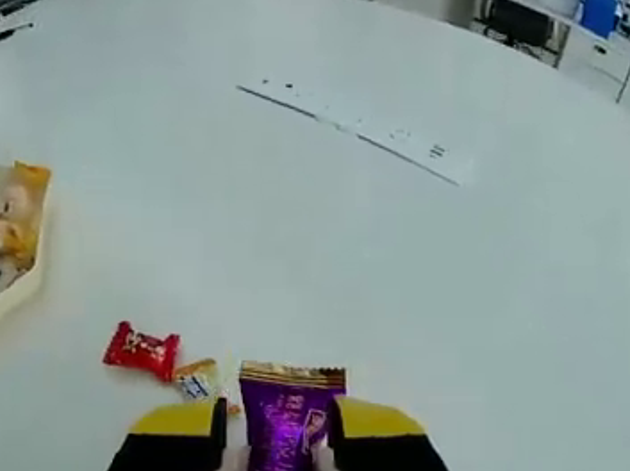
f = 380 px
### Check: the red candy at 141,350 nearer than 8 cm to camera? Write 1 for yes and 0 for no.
0

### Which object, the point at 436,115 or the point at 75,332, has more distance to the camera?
the point at 436,115

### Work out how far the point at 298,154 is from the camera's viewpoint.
35.5 cm

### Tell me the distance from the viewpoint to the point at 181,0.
79.5 cm

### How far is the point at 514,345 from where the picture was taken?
23.3 cm

